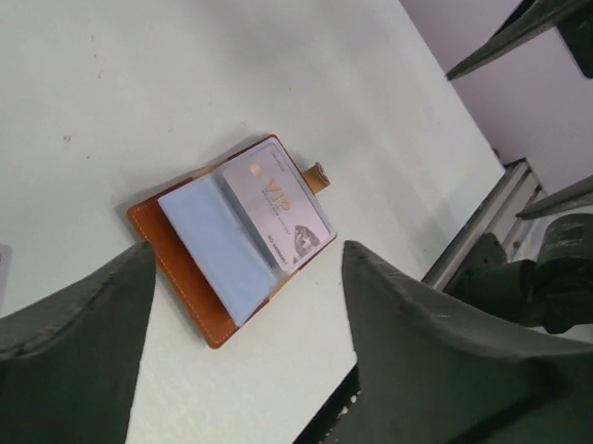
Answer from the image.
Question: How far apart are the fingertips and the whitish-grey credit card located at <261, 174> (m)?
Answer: Around 0.187 meters

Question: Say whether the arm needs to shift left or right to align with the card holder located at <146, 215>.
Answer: Left

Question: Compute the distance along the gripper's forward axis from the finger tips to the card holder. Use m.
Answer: Around 0.088 meters

